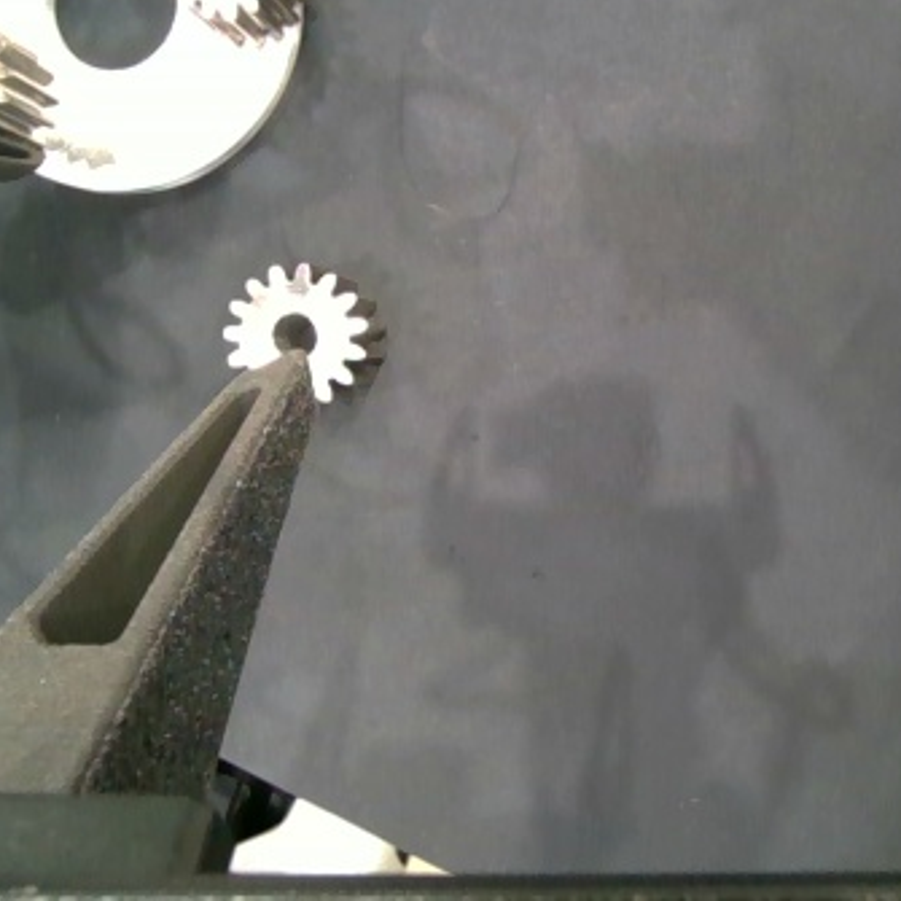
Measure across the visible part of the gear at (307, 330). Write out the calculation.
True size ≈ 5.7 cm
Endpoints: (236, 301), (380, 360)
Apparent size = √((380 − 236)² + (360 − 301)²) = 156 px
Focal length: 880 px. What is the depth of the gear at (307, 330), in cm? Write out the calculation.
Distance = focal length × true size ÷ apparent size = 880 × 5.7 ÷ 156 = 32.2 cm
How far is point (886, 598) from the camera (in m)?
0.332
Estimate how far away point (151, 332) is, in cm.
33.4
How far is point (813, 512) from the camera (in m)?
0.331
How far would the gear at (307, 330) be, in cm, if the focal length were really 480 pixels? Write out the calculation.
Distance = focal length × true size ÷ apparent size = 480 × 5.7 ÷ 156 = 17.5 cm
